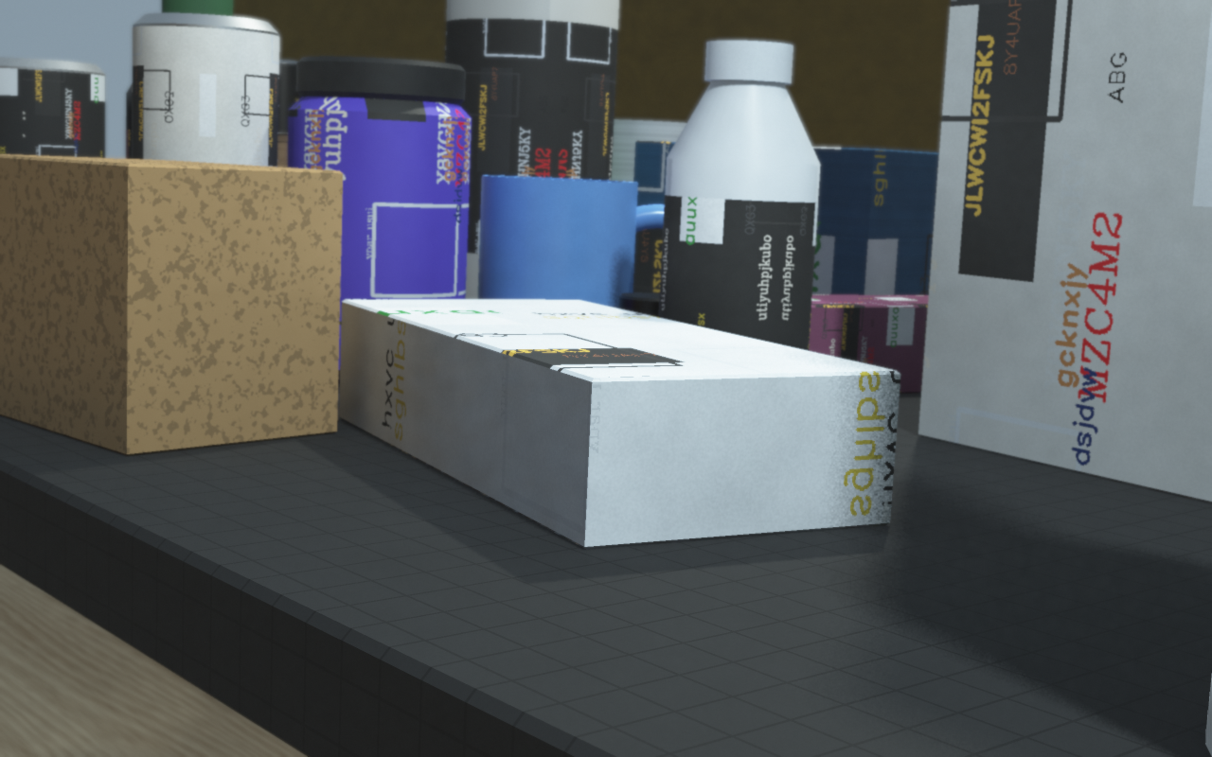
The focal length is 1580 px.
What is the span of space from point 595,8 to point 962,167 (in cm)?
30.8

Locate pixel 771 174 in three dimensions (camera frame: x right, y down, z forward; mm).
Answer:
(55, -68, 524)

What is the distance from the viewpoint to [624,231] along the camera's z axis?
0.64m

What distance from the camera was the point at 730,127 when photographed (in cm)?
52.8

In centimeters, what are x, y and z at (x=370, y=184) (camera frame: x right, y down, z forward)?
(-8.7, -7.2, 58.4)

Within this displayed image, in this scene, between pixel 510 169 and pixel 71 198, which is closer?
pixel 71 198

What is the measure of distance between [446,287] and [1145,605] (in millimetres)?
332

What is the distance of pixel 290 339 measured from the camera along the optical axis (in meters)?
0.48

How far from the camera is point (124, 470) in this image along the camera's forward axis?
425mm

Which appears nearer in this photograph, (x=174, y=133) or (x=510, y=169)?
(x=174, y=133)

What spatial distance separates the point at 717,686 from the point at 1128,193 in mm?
261

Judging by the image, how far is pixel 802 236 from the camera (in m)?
0.54

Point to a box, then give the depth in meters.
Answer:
(169, 301), 0.447 meters

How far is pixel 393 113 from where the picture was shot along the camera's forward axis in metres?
0.58

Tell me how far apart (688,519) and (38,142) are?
44.8 cm

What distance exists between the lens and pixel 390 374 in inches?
18.75

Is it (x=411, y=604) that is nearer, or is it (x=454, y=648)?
(x=454, y=648)

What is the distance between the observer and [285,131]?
230.8 cm
